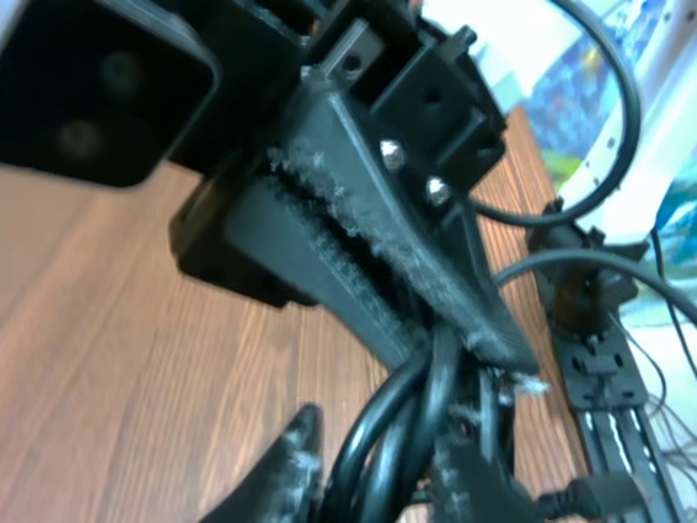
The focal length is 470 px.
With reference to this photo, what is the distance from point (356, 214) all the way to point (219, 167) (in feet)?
0.178

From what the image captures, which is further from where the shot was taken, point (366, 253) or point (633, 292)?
point (633, 292)

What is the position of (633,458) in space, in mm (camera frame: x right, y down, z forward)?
(244, 168, 383)

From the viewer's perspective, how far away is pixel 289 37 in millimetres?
128

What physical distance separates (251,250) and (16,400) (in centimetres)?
62.9

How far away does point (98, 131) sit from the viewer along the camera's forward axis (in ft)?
0.336

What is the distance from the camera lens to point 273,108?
130 millimetres

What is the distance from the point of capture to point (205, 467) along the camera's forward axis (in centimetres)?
48.4

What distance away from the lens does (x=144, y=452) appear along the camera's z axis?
0.511m

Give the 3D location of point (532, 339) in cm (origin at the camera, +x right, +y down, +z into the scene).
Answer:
(19.9, 8.4, 49.7)

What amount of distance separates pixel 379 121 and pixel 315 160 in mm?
27

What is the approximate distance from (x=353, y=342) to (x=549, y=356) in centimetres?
21.5

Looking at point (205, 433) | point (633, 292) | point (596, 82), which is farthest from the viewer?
point (596, 82)

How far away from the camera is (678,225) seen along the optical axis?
1.100 m

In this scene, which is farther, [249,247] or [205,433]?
[205,433]

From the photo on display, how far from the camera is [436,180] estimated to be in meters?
0.133

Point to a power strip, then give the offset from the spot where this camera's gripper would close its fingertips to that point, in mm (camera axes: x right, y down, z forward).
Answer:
[600,379], offset (232, 78, 333)

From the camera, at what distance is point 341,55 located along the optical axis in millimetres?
128
